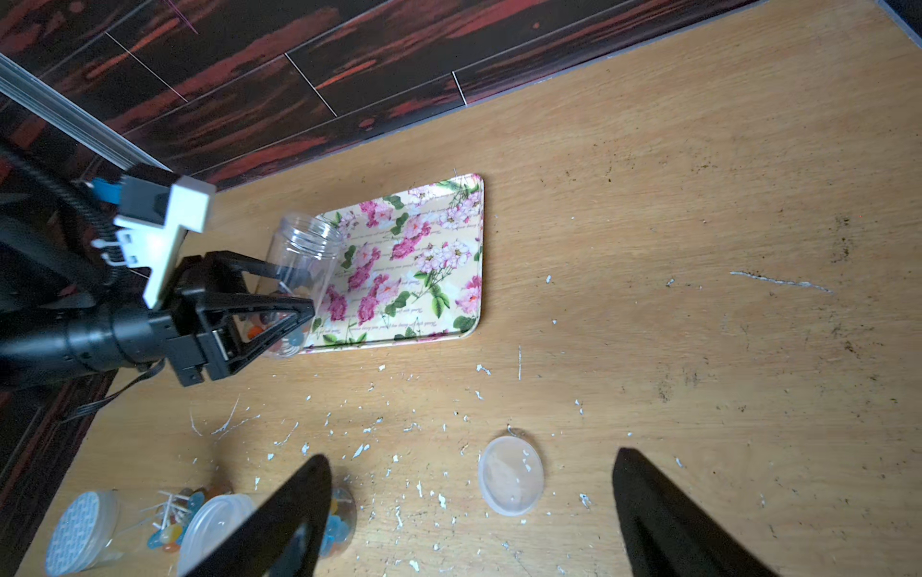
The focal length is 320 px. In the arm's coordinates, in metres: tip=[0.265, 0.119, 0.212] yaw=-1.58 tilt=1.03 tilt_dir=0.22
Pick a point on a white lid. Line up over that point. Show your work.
White lid: at (225, 511)
Going straight down, the gripper lands at: (560, 481)
Offset right in the image ≈ -0.222 m
Offset up in the image ≈ -0.019 m
Image right, in the arm's axes = (cos(yaw), sin(yaw)) = (cos(-1.58), sin(-1.58)) = (-0.009, -1.000)
Image up, in the arm's axes = (-sin(yaw), cos(yaw)) = (1.000, -0.009)
Move = offset right × image right + offset up × image up = -0.222 × (-0.009, -1.000) + (-0.019) × (1.000, -0.009) = (-0.017, 0.222) m
Goal = tip + move = (0.265, 0.119) + (-0.017, 0.222) = (0.248, 0.341) m
Distance to move = √((-0.017)² + 0.222²) = 0.223 m
Lined up already (within 0.02 m)? 0.223 ≥ 0.02, so no
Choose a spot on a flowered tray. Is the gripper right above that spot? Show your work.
Flowered tray: at (401, 295)
Going straight down, the gripper lands at: (560, 481)
Offset right in the image ≈ -0.164 m
Offset up in the image ≈ 0.186 m
Image right, in the arm's axes = (cos(yaw), sin(yaw)) = (cos(-1.58), sin(-1.58)) = (-0.009, -1.000)
Image up, in the arm's axes = (-sin(yaw), cos(yaw)) = (1.000, -0.009)
Move = offset right × image right + offset up × image up = -0.164 × (-0.009, -1.000) + 0.186 × (1.000, -0.009) = (0.187, 0.162) m
Goal = tip + move = (0.265, 0.119) + (0.187, 0.162) = (0.452, 0.281) m
Distance to move = √(0.187² + 0.162²) = 0.247 m
Lined up (within 0.02 m)? 0.247 ≥ 0.02, so no
